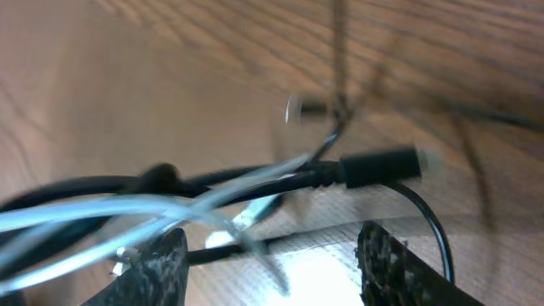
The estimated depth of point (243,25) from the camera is 26.6 cm.
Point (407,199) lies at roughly 18.6 cm from the camera.
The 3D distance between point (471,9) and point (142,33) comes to 30.4 cm.
